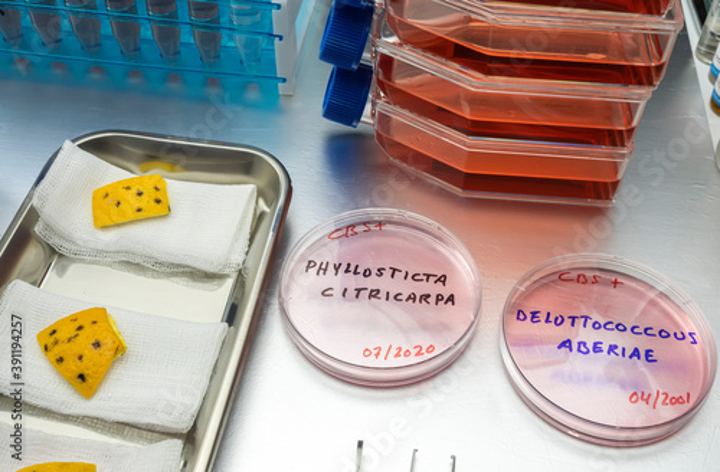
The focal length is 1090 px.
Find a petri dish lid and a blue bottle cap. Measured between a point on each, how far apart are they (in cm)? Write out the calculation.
Petri dish lid: at (380, 297), depth ≈ 49.6 cm
Blue bottle cap: at (347, 95), depth ≈ 53.9 cm
Gap in the image plane ≈ 9.9 cm
Depth gap = 53.9 − 49.6 = 4.3 cm
Total distance = √(gap in the image plane² + depth gap²) = √(9.9² + 4.3²) = 10.8 cm
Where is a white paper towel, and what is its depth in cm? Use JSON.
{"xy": [149, 239], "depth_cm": 49.8}
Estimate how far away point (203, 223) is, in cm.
50.4
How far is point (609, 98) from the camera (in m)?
0.493
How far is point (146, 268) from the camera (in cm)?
50.3
